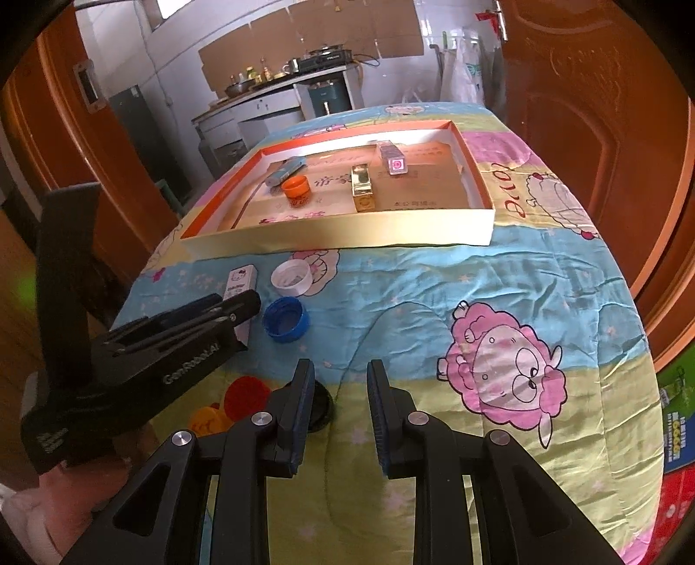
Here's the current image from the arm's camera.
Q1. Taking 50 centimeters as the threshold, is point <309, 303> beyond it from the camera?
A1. Nope

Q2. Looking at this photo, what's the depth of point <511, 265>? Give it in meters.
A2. Point <511, 265> has a depth from the camera of 0.164 meters.

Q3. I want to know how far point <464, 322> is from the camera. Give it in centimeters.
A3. Point <464, 322> is at a depth of 14.9 centimeters.

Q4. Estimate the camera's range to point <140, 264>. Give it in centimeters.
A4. Point <140, 264> has a depth from the camera of 30.7 centimeters.

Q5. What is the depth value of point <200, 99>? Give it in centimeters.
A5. Point <200, 99> is at a depth of 171.7 centimeters.

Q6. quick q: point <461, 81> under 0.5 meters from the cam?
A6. Nope

